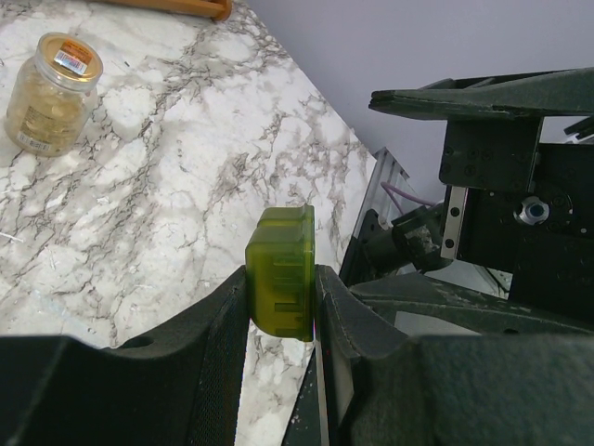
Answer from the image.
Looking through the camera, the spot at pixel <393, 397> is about 3.9 centimeters away.
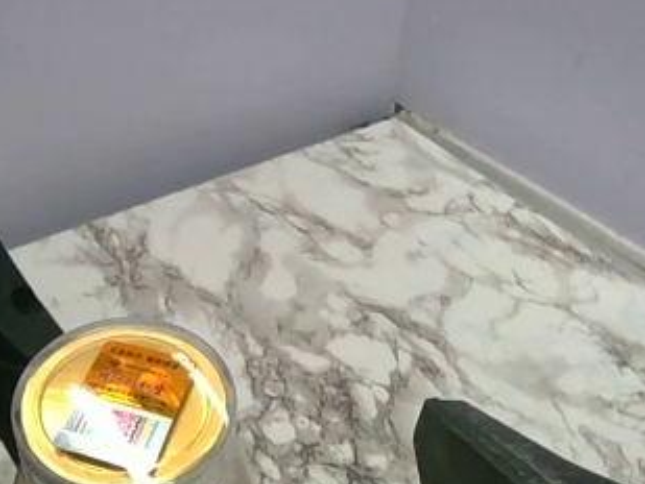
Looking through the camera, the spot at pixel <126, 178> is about 78.4 centimeters away.
